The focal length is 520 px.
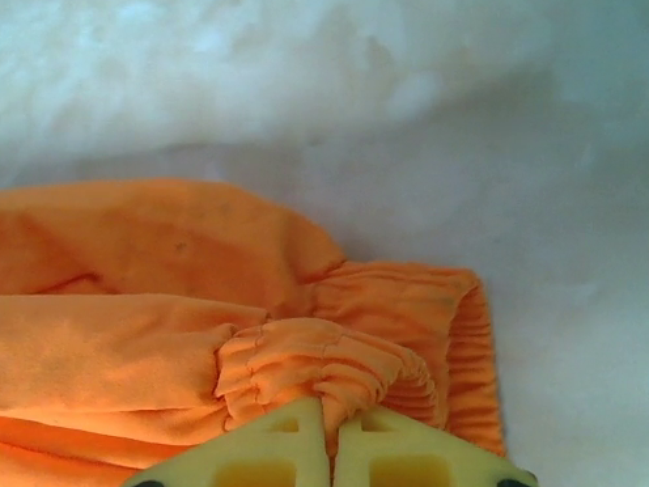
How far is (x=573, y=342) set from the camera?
5.29 inches

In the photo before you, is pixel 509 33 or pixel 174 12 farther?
pixel 174 12

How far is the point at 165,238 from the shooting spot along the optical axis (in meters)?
0.177

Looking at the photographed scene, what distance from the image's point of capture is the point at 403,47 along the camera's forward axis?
161mm

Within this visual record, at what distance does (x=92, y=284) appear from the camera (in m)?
0.190

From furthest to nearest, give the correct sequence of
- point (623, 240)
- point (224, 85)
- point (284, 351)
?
point (224, 85) → point (623, 240) → point (284, 351)

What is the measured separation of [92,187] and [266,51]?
3.28 inches

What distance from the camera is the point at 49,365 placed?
0.138 meters

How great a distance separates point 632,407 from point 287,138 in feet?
0.427

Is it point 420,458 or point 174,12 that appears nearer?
point 420,458

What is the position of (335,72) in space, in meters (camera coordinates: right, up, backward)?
(0.004, 0.058, -0.173)

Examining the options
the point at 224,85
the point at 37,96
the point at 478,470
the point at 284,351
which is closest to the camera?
the point at 478,470

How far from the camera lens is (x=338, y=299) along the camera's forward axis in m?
0.149

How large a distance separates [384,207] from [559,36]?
69 mm

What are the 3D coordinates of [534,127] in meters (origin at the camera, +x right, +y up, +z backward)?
(0.058, 0.032, -0.142)

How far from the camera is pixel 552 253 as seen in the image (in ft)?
0.452

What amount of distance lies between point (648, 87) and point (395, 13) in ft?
0.252

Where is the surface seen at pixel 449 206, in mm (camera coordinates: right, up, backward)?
(37, 11, -152)

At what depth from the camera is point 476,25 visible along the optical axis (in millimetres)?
151

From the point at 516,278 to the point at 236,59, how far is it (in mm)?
128

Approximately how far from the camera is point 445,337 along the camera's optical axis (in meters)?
0.135

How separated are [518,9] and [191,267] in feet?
0.420

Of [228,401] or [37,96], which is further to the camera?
[37,96]
